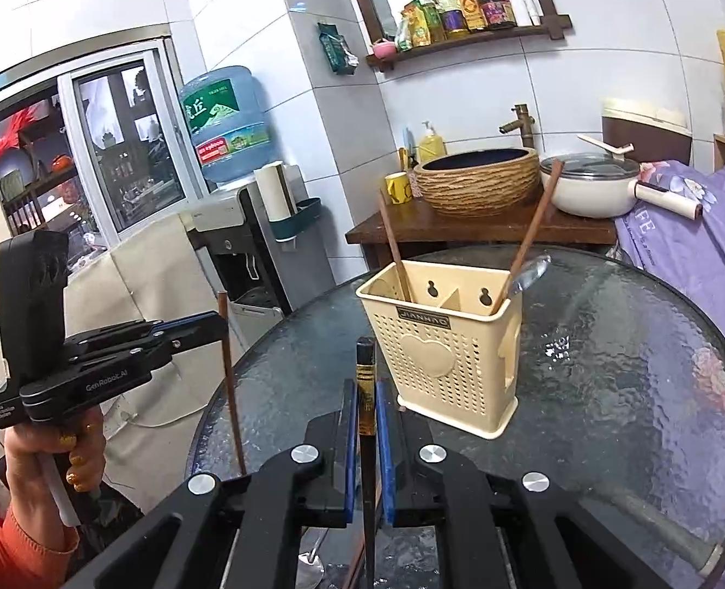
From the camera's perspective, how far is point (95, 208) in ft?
2.727

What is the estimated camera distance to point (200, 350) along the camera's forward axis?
118.0 cm

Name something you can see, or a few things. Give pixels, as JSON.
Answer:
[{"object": "black gold-banded chopstick", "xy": [365, 419]}]

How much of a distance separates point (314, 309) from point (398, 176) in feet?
2.376

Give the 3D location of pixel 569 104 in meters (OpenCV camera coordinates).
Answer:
(0.695, -0.645, 0.839)

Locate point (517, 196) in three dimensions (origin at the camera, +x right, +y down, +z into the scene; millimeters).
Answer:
(415, -264, 809)

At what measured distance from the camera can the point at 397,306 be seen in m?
0.286

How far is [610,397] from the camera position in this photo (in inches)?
11.14

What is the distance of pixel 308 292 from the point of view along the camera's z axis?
1.189m

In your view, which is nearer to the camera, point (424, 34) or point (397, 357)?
point (397, 357)

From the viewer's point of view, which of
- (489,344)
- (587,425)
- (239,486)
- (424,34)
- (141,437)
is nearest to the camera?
(239,486)

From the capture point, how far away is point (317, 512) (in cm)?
6.1

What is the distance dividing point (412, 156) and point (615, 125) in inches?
28.70

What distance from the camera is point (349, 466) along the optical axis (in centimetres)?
7.3

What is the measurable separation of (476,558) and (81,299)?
118.8 cm

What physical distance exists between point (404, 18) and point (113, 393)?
4.285 feet

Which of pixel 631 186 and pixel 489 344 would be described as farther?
pixel 631 186

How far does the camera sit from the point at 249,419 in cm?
42.6
